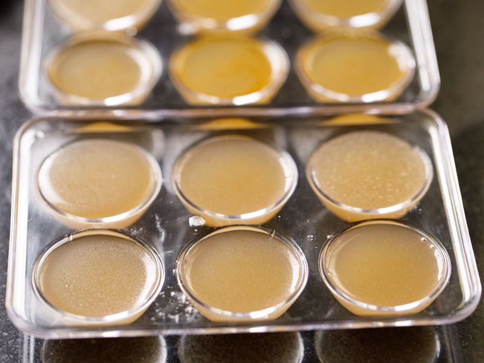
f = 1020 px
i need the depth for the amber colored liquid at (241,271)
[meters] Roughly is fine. Approx. 0.34 m.
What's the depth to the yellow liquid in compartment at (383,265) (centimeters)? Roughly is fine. Approx. 34 cm.
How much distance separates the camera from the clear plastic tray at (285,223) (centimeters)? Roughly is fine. Approx. 35 cm.
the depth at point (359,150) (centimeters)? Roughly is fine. Approx. 37 cm.
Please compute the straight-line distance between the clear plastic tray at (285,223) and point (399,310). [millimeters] Approx. 50 mm.
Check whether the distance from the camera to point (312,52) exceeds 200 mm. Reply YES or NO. YES.
